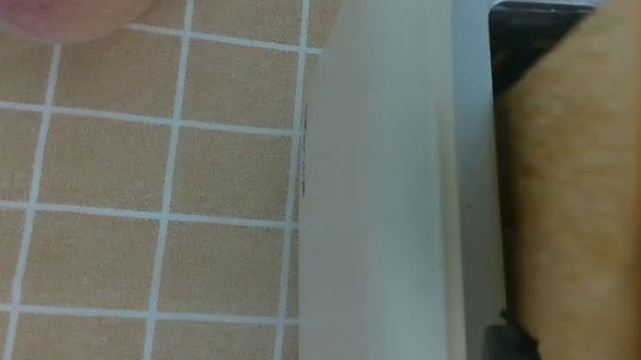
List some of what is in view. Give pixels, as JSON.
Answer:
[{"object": "slice", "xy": [616, 235]}]

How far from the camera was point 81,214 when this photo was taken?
11.92 inches

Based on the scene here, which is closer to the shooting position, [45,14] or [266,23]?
[45,14]

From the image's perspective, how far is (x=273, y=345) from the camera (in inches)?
11.81

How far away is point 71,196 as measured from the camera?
0.996ft

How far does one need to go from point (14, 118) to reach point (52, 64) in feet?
0.082

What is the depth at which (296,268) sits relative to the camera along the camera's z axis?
0.308 m

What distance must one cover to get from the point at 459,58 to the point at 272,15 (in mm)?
178

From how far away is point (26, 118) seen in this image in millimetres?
308

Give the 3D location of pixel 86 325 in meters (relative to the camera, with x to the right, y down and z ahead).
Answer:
(-0.084, 0.053, 0.294)

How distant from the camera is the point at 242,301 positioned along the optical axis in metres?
0.302

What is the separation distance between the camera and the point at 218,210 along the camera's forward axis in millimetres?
309

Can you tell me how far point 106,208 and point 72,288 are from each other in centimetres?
3.1

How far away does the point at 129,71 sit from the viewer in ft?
1.044

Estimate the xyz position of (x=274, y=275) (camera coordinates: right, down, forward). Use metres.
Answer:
(-0.018, 0.037, 0.306)
